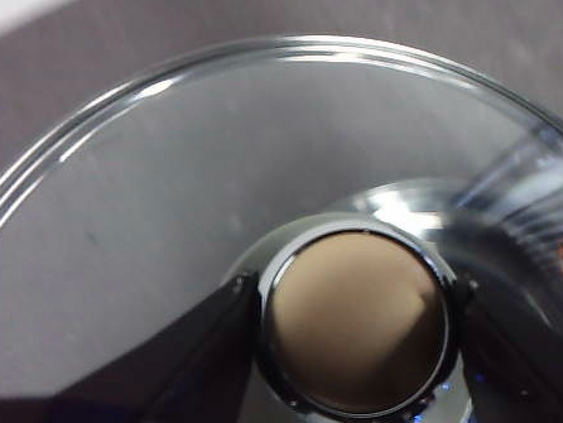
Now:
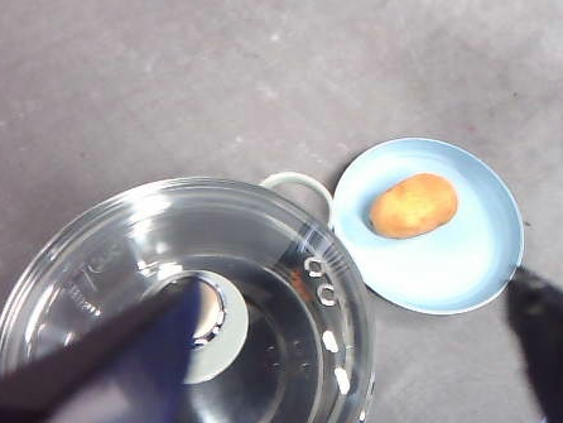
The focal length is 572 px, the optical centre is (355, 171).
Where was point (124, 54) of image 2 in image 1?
[366, 4]
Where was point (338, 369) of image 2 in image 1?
out of view
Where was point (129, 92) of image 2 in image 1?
hidden
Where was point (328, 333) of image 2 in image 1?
out of view
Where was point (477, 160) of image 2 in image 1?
out of view
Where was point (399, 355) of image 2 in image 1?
out of view
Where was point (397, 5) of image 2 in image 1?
out of view
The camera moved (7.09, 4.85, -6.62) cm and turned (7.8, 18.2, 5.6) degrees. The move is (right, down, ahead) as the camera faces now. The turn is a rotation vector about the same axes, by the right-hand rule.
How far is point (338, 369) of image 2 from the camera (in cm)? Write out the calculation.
Match in image 1: out of view, so can't triangulate
Estimated depth: about 40.1 cm
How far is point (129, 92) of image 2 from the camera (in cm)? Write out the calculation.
Match in image 1: hidden, so can't triangulate
Estimated depth: about 63.8 cm
